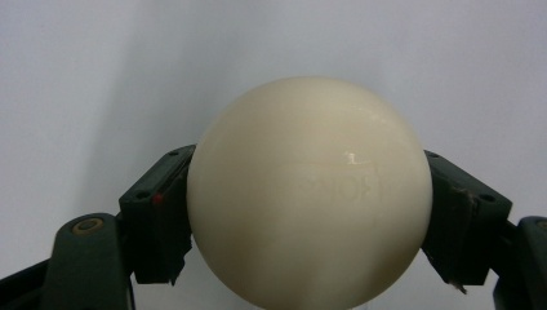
Operator: Is the point at 289,49 further away from the camera than the point at 236,234?
Robot: yes
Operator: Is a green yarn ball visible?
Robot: no
Operator: Can you tell how far the cream ball at 310,196 is from the camera? A rough figure will do. Spell it out.
Robot: seven centimetres
